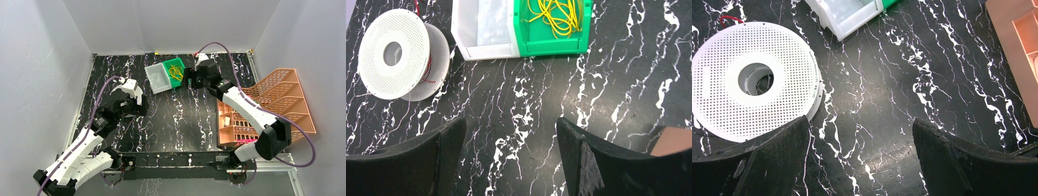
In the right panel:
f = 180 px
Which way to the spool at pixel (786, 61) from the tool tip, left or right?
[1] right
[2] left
2

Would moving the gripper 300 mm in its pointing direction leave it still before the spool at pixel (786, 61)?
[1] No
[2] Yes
1

